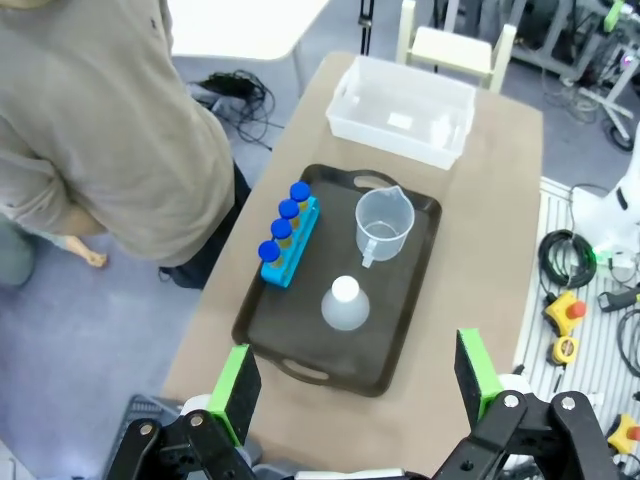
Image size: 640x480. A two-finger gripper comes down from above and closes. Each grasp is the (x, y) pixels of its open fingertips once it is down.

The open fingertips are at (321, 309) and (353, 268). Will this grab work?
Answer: Yes

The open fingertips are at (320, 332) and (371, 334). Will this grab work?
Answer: No

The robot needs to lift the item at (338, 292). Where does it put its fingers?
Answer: [[324, 283], [368, 287]]

